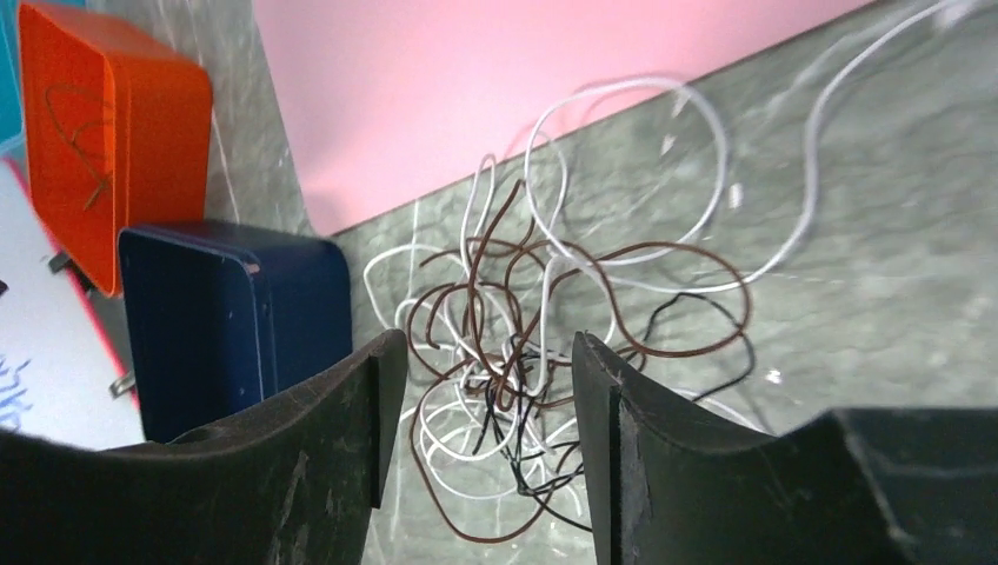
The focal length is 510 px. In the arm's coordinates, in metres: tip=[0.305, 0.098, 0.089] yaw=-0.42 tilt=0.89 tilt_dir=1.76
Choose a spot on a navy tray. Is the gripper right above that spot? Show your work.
Navy tray: pixel (272, 326)
Where the gripper would land: (609, 295)
Error right in the picture ≈ -0.170 m
Error up in the picture ≈ -0.028 m
Picture right, in the arm's axes = (cos(yaw), sin(yaw)) = (cos(-0.42), sin(-0.42)) = (0.913, -0.408)
Picture up, in the arm's axes = (-sin(yaw), cos(yaw)) = (0.408, 0.913)
Move = error right · picture right + error up · picture up = -0.170 · (0.913, -0.408) + (-0.028) · (0.408, 0.913) = (-0.167, 0.044) m
New position = tip + move = (0.305, 0.098) + (-0.167, 0.044) = (0.138, 0.142) m
Distance to move = √((-0.167)² + 0.044²) = 0.173 m
Lined up (within 0.02 m)? 0.173 ≥ 0.02, so no
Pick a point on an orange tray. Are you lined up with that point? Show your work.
Orange tray: pixel (115, 93)
Where the gripper would land: (609, 295)
Error right in the picture ≈ -0.312 m
Error up in the picture ≈ 0.106 m
Picture right, in the arm's axes = (cos(yaw), sin(yaw)) = (cos(-0.42), sin(-0.42)) = (0.913, -0.408)
Picture up, in the arm's axes = (-sin(yaw), cos(yaw)) = (0.408, 0.913)
Move = error right · picture right + error up · picture up = -0.312 · (0.913, -0.408) + 0.106 · (0.408, 0.913) = (-0.242, 0.224) m
New position = tip + move = (0.305, 0.098) + (-0.242, 0.224) = (0.063, 0.322) m
Distance to move = √((-0.242)² + 0.224²) = 0.330 m
Lined up (within 0.02 m)? 0.330 ≥ 0.02, so no
